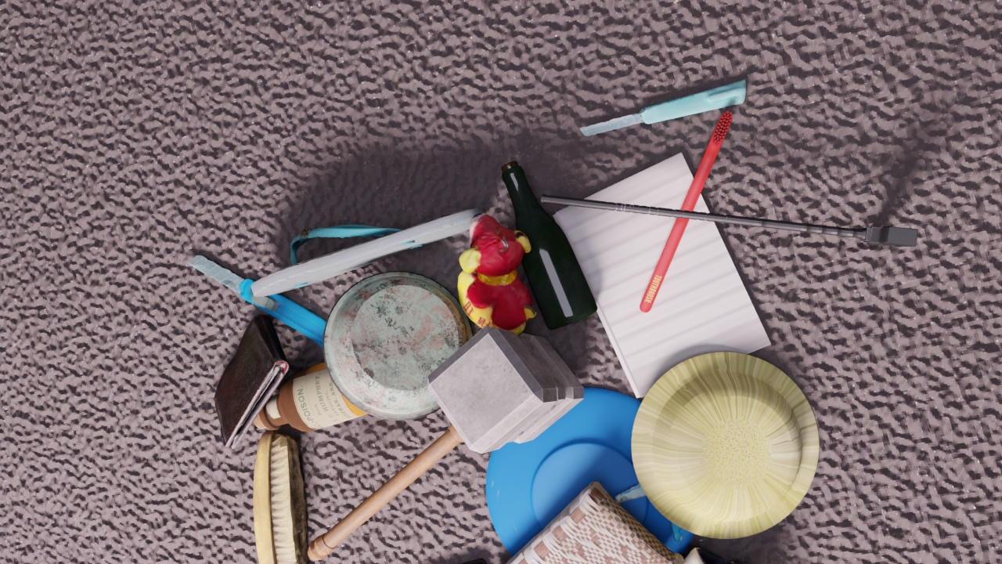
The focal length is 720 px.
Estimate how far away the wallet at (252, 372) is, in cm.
78.8
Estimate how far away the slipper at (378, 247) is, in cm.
74.5
